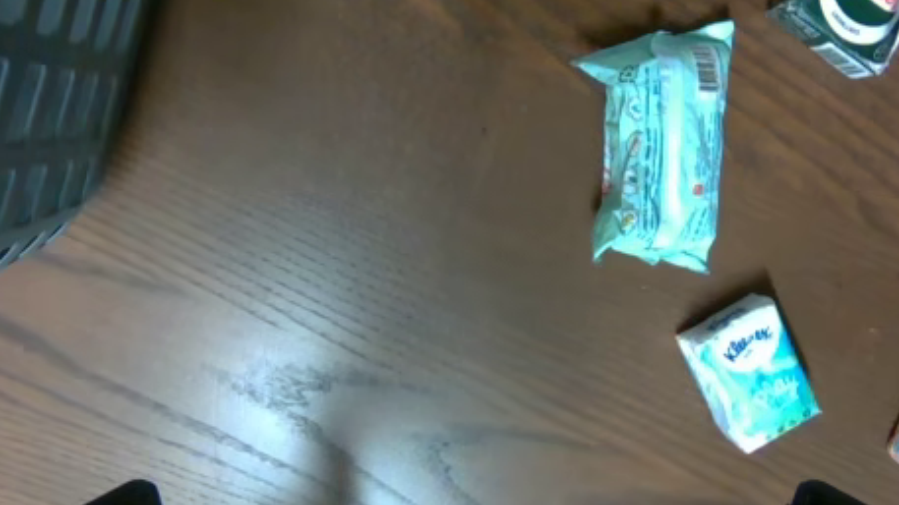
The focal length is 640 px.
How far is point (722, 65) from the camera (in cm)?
31.1
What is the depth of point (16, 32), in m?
0.183
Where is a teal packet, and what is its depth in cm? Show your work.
Location: (663, 73)
Endpoints: (636, 256), (656, 33)
Span in pixels = sqrt((656 - 636)**2 + (256 - 33)**2) = 224 px
Physical span ~ 10.8 cm
Distance from the camera = focal length * physical span / span in pixels = 640 * 10.8 / 224 = 30.9 cm
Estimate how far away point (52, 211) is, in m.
0.258
